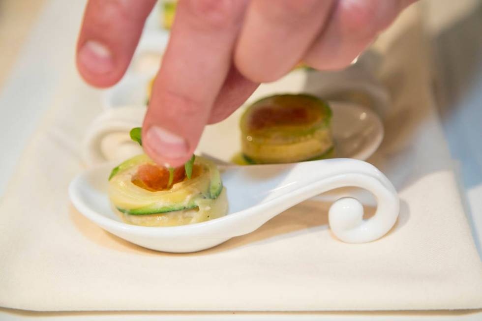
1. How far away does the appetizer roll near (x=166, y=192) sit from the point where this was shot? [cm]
29.4 centimeters
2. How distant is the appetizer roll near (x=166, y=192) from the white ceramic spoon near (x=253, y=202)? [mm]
34 millimeters
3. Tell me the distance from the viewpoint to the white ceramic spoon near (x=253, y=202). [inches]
12.1 inches
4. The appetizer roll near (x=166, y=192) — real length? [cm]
4.3 centimeters
